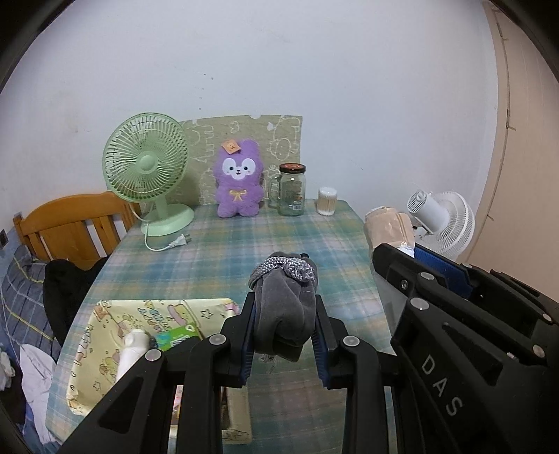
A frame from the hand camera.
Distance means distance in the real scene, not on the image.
Question: Quick check: how far is point (x=133, y=296) from point (x=251, y=84)?
Answer: 61.0 cm.

Question: Quick check: how far is point (x=203, y=101) from point (x=326, y=228)?
Answer: 50.8 cm.

Question: Quick check: how far is point (x=270, y=138) from point (x=128, y=313)?
Answer: 57.5 cm.

Question: Which of point (x=133, y=296) or point (x=203, y=101) is the shorter distance from the camera?
Answer: Point (x=133, y=296).

Question: distance from camera to point (x=326, y=228)?
Answer: 55.9 cm.

Question: Camera-to-point (x=270, y=138) range?
Answer: 58.9 cm.

Question: Give me the depth of point (x=270, y=271).
Answer: 10.7 cm.

Question: For my depth test, please say which of point (x=251, y=84) and point (x=128, y=313) is the farther object.
Answer: Point (x=251, y=84).

